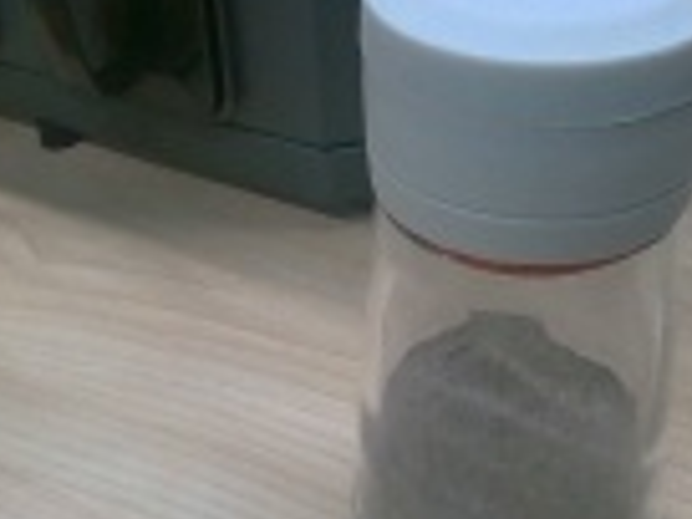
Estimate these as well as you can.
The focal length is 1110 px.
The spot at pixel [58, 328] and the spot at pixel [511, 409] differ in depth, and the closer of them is the spot at pixel [511, 409].
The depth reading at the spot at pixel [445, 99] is 17 cm.
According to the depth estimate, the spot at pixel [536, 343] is 19 cm from the camera.
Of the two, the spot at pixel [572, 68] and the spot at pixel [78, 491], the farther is the spot at pixel [78, 491].
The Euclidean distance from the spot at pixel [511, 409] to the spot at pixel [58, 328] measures 18 cm.
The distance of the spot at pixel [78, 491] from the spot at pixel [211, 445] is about 4 cm.
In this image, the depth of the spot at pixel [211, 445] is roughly 29 cm.
